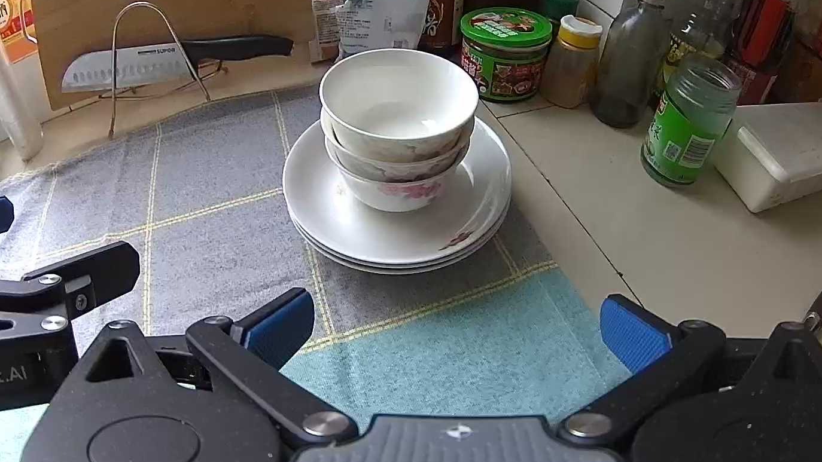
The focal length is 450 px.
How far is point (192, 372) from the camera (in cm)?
7.8
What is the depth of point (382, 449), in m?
0.049
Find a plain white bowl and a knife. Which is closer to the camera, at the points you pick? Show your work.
Plain white bowl: pixel (392, 104), depth ~ 33.9 cm
Knife: pixel (149, 63), depth ~ 39.4 cm
Compare the depths: 33.9 < 39.4
Closer to the camera: plain white bowl
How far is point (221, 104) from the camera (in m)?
0.455
